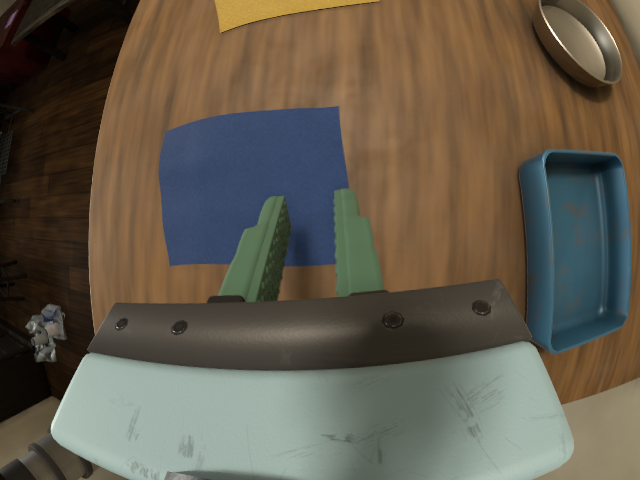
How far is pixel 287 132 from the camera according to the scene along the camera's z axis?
0.192 m

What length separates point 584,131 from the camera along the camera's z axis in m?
0.169

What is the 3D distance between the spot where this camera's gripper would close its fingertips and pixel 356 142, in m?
0.068

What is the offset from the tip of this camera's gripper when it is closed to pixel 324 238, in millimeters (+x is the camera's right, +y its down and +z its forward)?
(7, 15, 39)

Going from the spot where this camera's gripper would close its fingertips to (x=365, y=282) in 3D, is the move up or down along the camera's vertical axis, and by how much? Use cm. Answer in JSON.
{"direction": "down", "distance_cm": 2.9}

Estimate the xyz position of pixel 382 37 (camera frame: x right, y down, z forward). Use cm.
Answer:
(4.8, -15.7, 18.5)

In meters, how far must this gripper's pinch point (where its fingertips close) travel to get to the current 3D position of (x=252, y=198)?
0.061

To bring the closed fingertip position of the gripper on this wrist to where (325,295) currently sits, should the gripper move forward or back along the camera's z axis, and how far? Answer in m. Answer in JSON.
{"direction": "forward", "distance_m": 0.041}

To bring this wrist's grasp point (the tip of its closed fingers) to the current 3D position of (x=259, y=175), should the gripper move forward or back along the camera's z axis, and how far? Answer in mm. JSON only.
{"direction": "forward", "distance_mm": 43}

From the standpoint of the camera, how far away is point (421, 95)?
0.184m

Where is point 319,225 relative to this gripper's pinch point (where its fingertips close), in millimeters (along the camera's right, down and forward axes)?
(4, 7, 39)

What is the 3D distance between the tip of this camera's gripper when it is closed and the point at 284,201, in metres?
0.016

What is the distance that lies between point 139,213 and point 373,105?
0.199 meters

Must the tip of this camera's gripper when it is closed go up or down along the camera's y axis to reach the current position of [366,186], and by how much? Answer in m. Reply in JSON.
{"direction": "up", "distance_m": 0.019}

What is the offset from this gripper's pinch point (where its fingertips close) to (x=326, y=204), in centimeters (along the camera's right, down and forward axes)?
(0.8, -0.7, 3.8)

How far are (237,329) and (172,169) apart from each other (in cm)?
18.1

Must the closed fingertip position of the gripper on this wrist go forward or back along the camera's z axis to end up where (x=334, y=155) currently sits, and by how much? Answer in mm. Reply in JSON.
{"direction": "forward", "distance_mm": 37}

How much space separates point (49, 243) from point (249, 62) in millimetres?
1745

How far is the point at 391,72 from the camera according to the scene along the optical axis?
0.185 metres

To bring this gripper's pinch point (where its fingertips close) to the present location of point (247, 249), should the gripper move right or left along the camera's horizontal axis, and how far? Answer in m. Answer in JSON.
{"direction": "left", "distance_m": 0.024}
